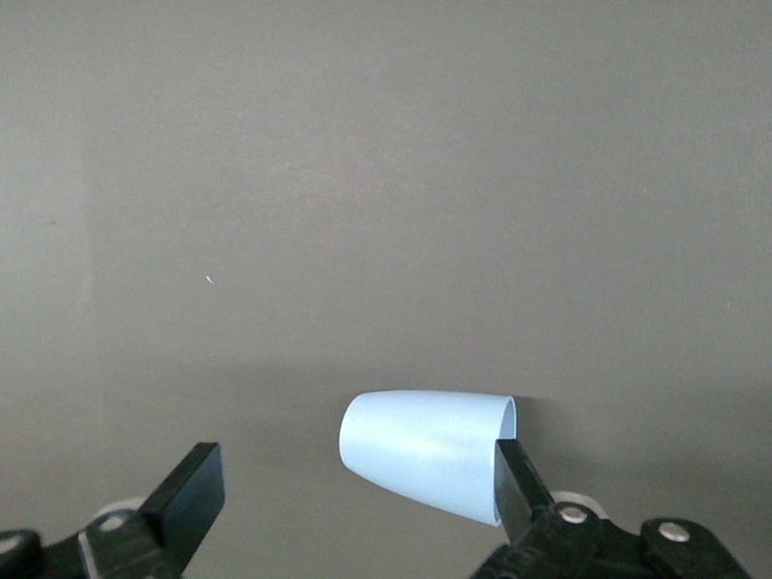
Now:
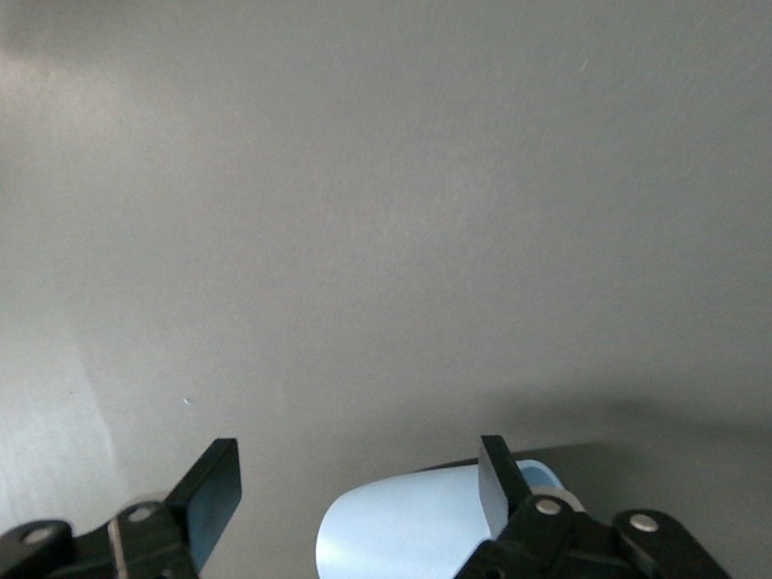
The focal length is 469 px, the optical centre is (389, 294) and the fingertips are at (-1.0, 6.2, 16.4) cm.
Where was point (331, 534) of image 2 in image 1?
[353, 423]
